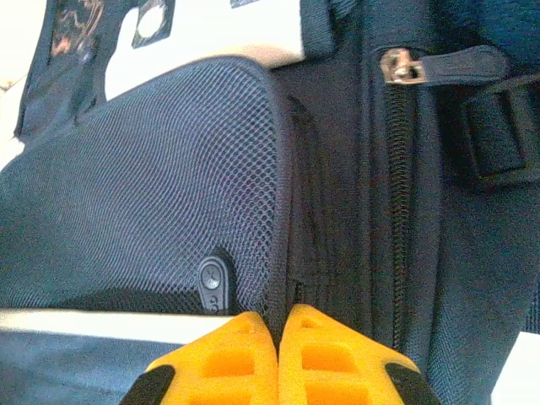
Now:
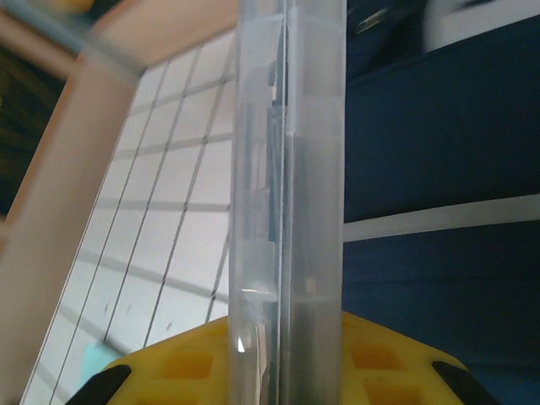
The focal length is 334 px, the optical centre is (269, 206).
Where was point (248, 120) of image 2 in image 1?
moved
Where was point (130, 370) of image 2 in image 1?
on the gripper
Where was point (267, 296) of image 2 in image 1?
moved
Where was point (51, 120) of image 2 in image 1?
out of view
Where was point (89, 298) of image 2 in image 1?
out of view
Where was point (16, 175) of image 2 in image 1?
out of view
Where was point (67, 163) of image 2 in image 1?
out of view
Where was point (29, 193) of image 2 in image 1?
out of view
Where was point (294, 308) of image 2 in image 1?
moved
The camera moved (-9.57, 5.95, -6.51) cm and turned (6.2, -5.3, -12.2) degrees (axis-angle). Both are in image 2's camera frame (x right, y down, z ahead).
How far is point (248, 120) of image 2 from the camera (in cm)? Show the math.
In image 1: it moved, so can't triangulate
Depth ≈ 5.5 cm
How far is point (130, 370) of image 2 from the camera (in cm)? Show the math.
In image 1: it moves with the camera, so can't triangulate
Depth ≈ 6.1 cm
